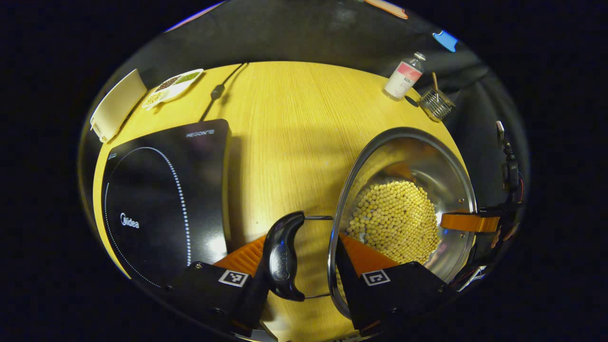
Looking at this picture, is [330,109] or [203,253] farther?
[330,109]

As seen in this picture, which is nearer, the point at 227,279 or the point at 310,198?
the point at 227,279

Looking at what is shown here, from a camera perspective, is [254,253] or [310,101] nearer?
[254,253]

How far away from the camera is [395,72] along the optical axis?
0.729 feet

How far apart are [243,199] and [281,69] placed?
1.052ft

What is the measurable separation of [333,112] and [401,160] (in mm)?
134

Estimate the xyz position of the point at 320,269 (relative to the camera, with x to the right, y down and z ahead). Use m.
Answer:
(0.017, 0.121, 0.138)

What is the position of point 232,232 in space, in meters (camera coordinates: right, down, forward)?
(-0.077, 0.071, 0.136)

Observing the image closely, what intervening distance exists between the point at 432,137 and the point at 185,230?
288 mm

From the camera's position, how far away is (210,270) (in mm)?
58

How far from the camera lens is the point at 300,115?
211mm

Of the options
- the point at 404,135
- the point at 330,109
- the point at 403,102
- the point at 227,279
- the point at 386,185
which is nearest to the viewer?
the point at 227,279

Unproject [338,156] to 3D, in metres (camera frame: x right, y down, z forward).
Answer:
(0.043, -0.026, 0.193)

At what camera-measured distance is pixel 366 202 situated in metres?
0.176

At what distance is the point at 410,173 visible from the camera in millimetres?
187

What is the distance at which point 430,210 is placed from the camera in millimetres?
185

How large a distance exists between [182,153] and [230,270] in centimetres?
13.1

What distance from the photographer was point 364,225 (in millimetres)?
164

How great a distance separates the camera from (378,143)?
0.124 meters

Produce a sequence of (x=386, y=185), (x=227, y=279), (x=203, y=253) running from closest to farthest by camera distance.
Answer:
(x=227, y=279) < (x=203, y=253) < (x=386, y=185)

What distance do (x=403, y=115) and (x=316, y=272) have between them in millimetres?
359

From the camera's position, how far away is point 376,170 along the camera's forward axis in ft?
0.557

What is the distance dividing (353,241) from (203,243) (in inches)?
5.03
